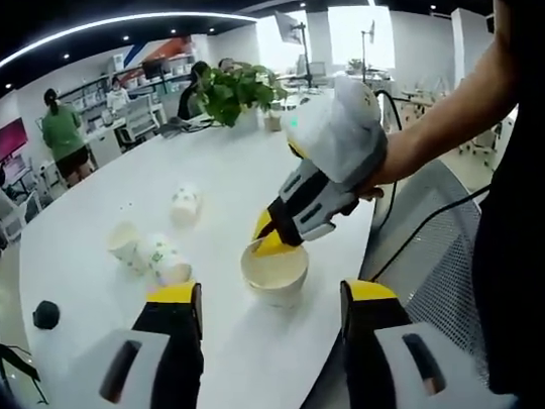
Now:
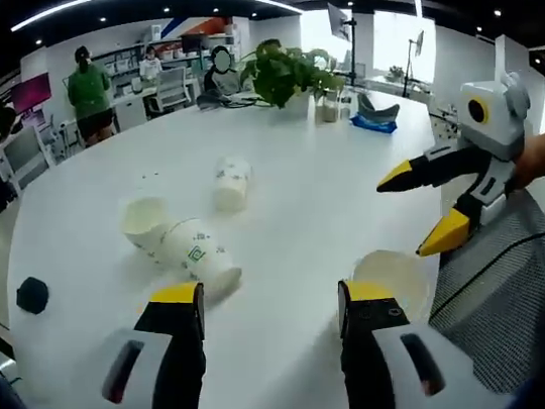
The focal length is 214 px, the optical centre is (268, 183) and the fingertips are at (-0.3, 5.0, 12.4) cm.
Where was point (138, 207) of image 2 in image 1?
[117, 230]
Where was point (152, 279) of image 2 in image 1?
[134, 283]
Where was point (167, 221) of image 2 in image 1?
[136, 237]
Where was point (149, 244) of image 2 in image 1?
[127, 256]
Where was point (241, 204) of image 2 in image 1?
[193, 218]
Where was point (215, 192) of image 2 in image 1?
[172, 211]
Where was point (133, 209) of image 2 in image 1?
[113, 232]
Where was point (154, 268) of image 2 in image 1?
[134, 275]
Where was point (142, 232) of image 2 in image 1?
[119, 247]
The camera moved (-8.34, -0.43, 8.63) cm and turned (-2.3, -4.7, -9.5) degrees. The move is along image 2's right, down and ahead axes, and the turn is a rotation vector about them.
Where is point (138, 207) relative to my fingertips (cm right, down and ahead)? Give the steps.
In image 1: (117, 230)
Lens distortion: too large to triangulate
Estimated depth ≈ 24.4 cm
Right of the camera ≈ -17.1 cm
Down from the camera ≈ 3.1 cm
From the fingertips = (right, down, depth) − fingertips = (-17.1, 3.1, 24.4) − (-0.3, 5.0, 12.4) = (-16.8, -1.9, 12.0) cm
Would closing now pinch that exact spot? no
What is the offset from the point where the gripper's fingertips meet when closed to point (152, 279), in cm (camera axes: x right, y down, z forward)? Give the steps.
In image 1: (134, 283)
Lens distortion: too large to triangulate
Estimated depth ≈ 24.1 cm
Right of the camera ≈ -15.8 cm
Down from the camera ≈ 13.1 cm
From the fingertips = (right, down, depth) − fingertips = (-15.8, 13.1, 24.1) − (-0.3, 5.0, 12.4) = (-15.5, 8.1, 11.7) cm
Would closing now pinch that exact spot? no
